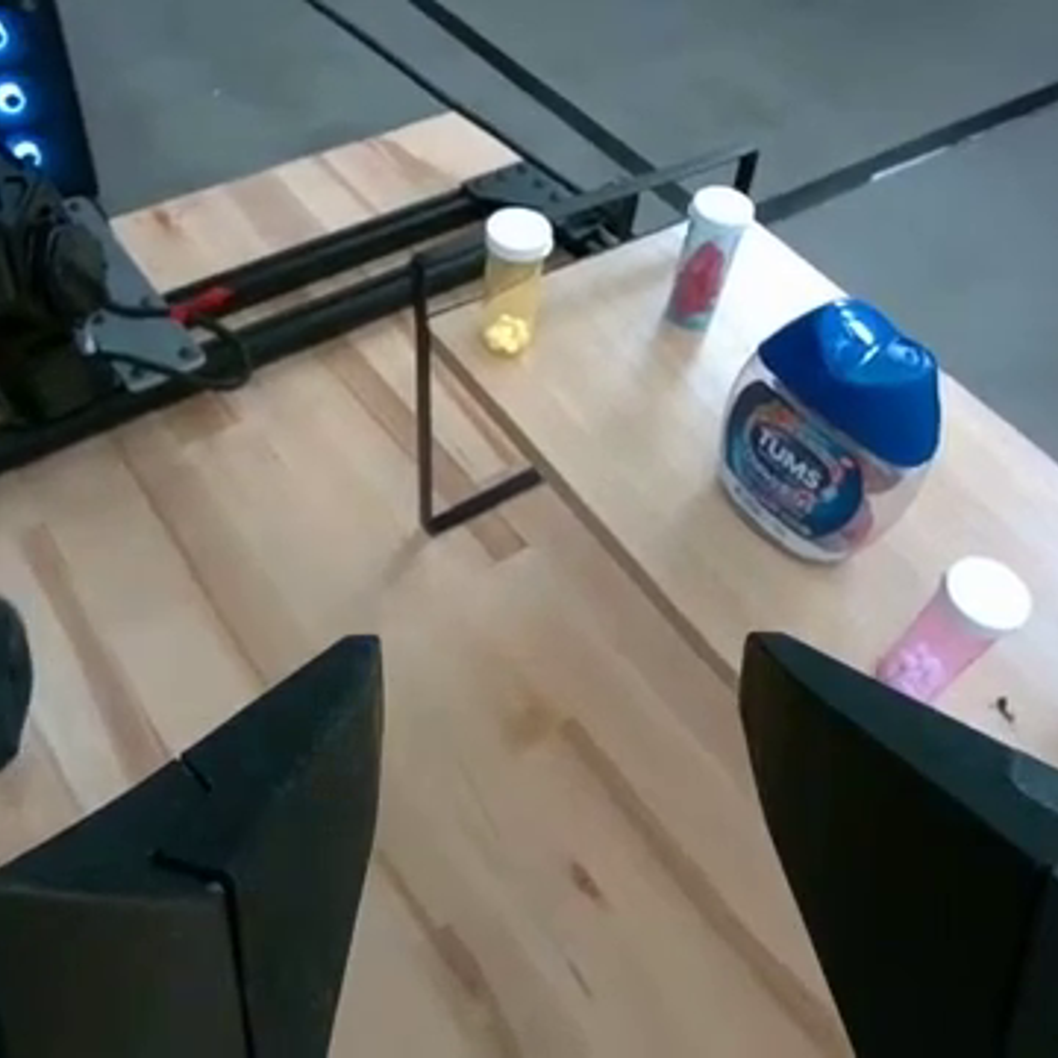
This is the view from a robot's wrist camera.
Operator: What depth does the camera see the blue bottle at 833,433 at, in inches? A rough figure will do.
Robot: approx. 13 in
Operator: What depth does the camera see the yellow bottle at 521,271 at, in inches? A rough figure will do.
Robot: approx. 15 in
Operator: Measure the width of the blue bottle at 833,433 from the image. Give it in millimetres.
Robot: approx. 74 mm
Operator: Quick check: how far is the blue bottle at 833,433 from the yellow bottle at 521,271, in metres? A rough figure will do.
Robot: approx. 0.14 m
